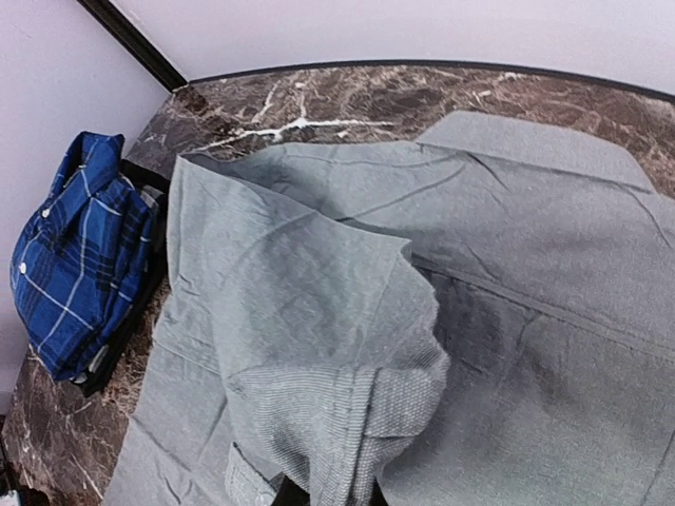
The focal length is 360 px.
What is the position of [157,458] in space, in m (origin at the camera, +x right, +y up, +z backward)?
(-0.141, -0.169, -0.244)

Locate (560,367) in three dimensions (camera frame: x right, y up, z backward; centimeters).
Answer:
(12.2, -5.9, -15.6)

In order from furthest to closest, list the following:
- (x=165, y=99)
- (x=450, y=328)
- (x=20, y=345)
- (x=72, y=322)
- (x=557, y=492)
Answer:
1. (x=165, y=99)
2. (x=20, y=345)
3. (x=72, y=322)
4. (x=450, y=328)
5. (x=557, y=492)

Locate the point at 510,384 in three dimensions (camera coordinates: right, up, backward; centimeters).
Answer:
(9.7, -6.9, -16.6)

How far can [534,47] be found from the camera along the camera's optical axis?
0.826 ft

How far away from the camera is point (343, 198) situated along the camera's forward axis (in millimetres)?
269

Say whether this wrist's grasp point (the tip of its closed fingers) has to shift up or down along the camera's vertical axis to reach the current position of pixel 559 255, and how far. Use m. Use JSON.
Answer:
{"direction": "up", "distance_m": 0.051}

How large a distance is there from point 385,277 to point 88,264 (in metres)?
0.285

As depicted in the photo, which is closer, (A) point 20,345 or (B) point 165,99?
(A) point 20,345

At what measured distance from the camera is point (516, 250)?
0.198 metres

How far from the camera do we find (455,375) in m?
0.181

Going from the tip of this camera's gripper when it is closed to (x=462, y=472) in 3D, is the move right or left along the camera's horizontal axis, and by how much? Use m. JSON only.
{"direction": "right", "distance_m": 0.070}

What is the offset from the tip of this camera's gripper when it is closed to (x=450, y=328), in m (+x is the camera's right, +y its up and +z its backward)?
(0.070, 0.009, -0.102)

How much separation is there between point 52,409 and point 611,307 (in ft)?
1.876

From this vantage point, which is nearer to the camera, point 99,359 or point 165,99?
point 99,359

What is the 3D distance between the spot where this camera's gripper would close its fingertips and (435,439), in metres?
0.109

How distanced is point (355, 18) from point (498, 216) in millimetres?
260

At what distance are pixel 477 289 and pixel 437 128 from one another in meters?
0.135

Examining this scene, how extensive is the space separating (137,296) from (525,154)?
35.3cm

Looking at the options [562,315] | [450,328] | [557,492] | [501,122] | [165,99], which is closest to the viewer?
[557,492]

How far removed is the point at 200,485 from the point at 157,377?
0.105 meters

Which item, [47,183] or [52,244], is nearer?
[52,244]

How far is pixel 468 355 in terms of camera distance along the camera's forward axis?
0.183m

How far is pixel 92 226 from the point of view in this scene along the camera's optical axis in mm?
291

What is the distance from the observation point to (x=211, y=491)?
0.681ft

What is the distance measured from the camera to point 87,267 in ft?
0.998

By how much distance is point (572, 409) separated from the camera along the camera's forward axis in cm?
14.4
